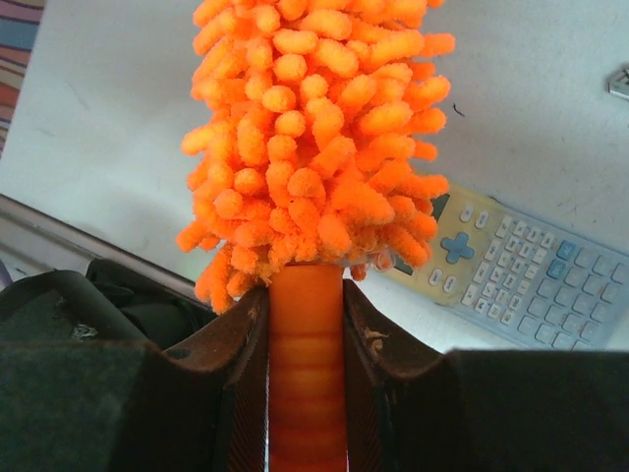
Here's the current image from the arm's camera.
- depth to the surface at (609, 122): 0.247 m
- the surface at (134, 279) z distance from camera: 0.331 m
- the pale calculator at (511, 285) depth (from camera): 0.244 m
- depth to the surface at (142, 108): 0.343 m
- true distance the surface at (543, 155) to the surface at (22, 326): 0.319 m
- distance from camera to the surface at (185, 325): 0.296 m
